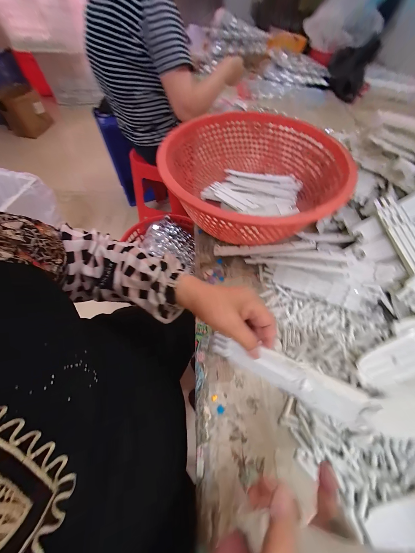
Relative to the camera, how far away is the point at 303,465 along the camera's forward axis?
0.839ft

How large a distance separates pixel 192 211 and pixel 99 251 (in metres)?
0.185

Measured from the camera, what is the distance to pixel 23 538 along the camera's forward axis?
0.122m

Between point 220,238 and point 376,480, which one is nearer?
point 376,480

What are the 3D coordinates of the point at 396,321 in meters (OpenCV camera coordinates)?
(0.297, 0.071, 0.305)

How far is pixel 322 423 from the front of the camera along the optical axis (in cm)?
27.3

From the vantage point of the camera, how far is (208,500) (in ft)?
0.795

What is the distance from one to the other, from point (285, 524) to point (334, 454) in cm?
17.4

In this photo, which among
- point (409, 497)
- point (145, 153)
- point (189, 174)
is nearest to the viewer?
point (409, 497)

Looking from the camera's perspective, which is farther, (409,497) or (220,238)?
(220,238)

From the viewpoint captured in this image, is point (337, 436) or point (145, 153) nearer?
point (337, 436)

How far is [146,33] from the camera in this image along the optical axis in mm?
598

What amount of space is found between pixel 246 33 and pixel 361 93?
90.9 cm

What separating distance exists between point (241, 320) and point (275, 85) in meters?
1.623

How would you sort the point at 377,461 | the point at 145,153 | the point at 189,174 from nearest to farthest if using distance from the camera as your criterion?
the point at 377,461, the point at 189,174, the point at 145,153

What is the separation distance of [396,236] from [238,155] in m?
0.447

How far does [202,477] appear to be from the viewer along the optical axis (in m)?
0.256

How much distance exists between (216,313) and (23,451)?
0.186 m

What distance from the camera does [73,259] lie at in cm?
26.0

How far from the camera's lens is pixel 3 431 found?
13.5 cm

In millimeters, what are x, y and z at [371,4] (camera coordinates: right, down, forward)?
(1054, -1743, 1243)

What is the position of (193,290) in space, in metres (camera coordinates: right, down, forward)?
(-0.017, 0.018, 0.243)

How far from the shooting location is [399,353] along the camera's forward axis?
0.273 meters
